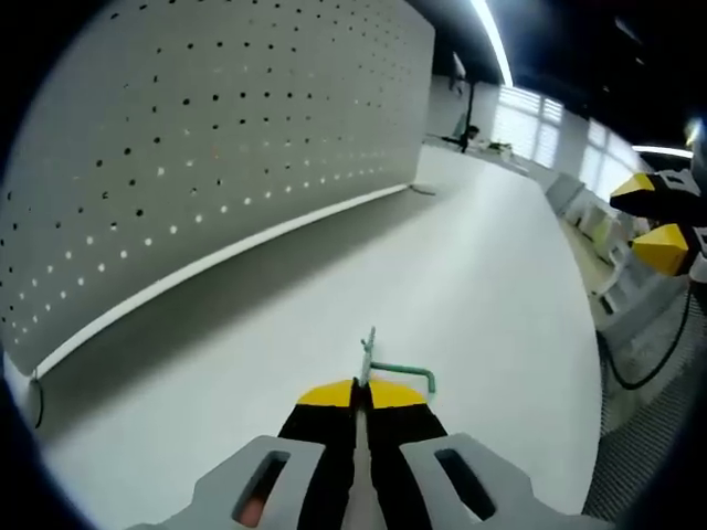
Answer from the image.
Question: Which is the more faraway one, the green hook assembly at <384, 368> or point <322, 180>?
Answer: Point <322, 180>.

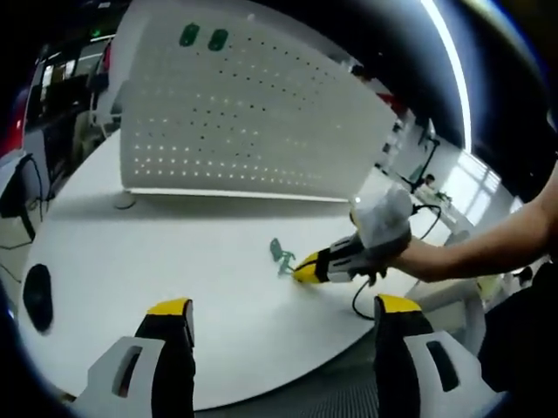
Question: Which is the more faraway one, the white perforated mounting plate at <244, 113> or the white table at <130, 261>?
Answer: The white perforated mounting plate.

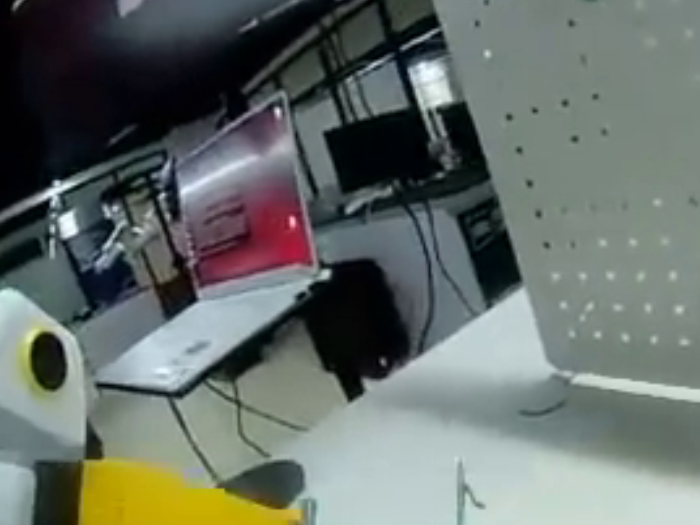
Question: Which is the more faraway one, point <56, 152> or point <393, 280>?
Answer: Point <393, 280>.

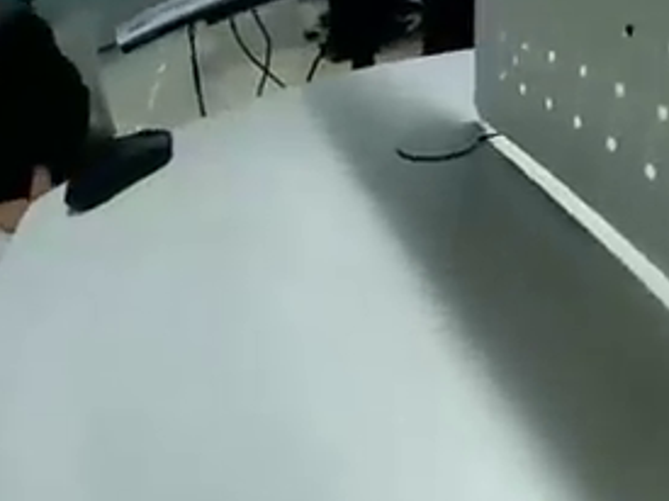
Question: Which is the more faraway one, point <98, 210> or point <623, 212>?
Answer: Point <98, 210>.

